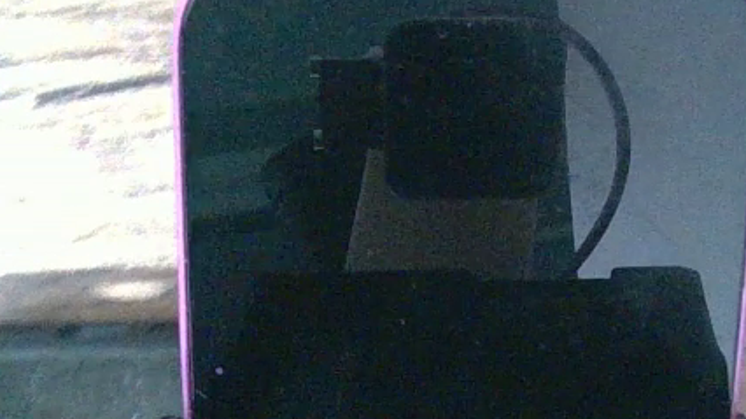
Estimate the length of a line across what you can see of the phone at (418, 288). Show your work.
Real span ~ 6.9 cm
Opposite edges: (182, 288), (744, 290)
Apparent span = sqrt((744 - 182)**2 + (290 - 288)**2) = 562 px
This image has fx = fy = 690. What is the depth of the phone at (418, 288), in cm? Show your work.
Depth = focal length * real span / apparent span = 690 * 6.9 / 562 = 8.5 cm
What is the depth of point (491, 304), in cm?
8.3
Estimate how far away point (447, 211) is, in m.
0.083
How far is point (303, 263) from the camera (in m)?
0.084
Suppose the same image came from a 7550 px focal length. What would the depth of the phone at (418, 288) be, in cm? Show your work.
Depth = focal length * real span / apparent span = 7550 * 6.9 / 562 = 92.7 cm
